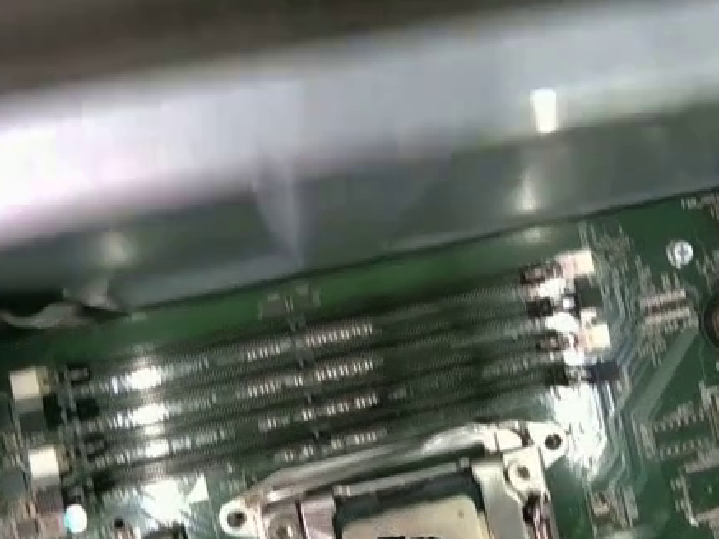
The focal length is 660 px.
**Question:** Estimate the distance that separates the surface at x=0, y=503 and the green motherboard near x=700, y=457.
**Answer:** 8 inches

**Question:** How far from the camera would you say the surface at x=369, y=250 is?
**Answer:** 7 inches

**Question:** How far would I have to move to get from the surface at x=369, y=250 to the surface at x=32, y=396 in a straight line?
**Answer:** 4 inches

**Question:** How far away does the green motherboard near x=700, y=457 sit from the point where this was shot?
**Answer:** 8 inches

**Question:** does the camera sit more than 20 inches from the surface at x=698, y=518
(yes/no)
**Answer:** No

